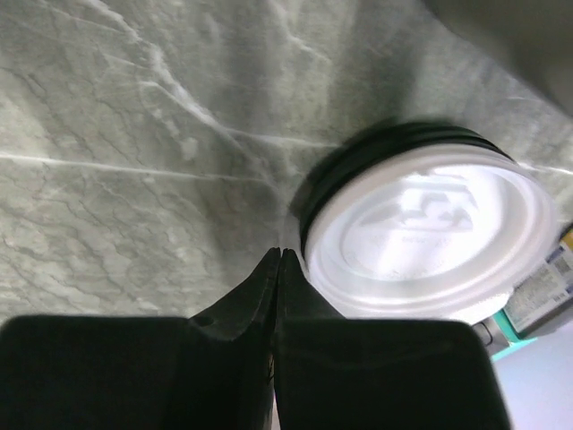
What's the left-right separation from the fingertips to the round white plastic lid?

right 7.2 cm

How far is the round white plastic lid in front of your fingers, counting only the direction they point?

approximately 1.9 cm

